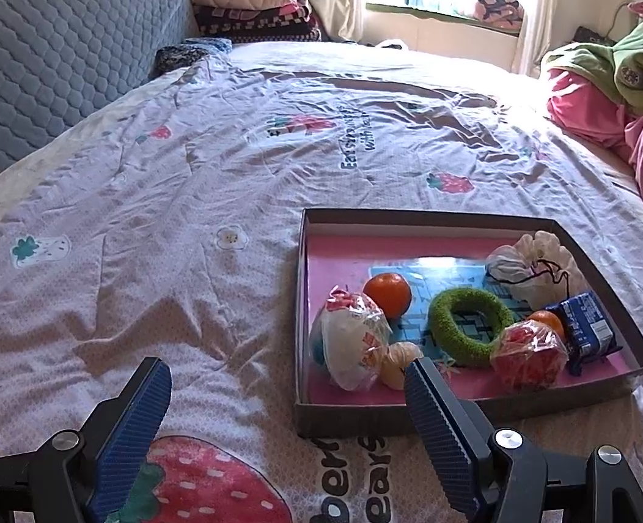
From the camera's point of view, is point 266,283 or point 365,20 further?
point 365,20

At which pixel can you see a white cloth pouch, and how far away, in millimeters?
(536, 266), 316 millimeters

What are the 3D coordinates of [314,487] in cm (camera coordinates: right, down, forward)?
(-0.2, 12.9, 18.8)

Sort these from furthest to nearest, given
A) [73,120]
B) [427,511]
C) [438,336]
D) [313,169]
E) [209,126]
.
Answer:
[73,120], [209,126], [313,169], [438,336], [427,511]

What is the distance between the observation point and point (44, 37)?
546 mm

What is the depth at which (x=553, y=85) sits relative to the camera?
85.4cm

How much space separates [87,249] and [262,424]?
10.40 inches

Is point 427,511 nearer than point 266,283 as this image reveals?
Yes

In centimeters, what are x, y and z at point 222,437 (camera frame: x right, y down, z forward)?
(-5.8, 10.7, 20.6)

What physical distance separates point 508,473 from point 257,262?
0.310 meters

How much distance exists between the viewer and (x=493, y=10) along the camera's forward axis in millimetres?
2241

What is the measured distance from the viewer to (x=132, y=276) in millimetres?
310

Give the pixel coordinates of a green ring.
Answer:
(470, 325)

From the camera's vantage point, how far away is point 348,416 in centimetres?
20.9

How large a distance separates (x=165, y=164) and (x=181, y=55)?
868 millimetres

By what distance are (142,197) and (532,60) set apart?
3.079 m

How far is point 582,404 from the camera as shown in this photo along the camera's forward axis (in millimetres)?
228

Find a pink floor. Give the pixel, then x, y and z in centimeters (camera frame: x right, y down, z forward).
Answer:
(409, 247), at (9.2, -1.5, 38.5)

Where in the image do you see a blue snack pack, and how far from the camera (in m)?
(583, 325), 0.256 m

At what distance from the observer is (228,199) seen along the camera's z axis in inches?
16.68

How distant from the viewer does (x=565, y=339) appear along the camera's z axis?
0.851 ft
